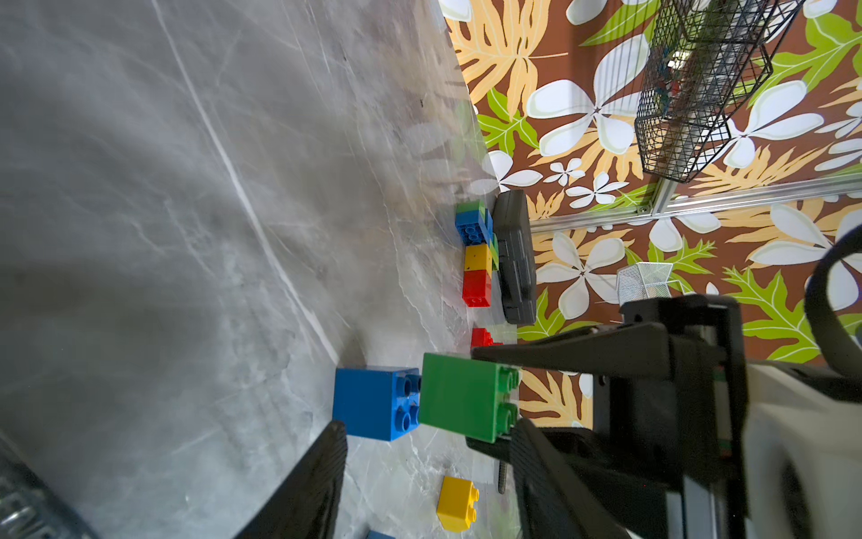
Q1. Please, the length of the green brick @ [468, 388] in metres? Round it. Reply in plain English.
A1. It comes to about 0.05 m.

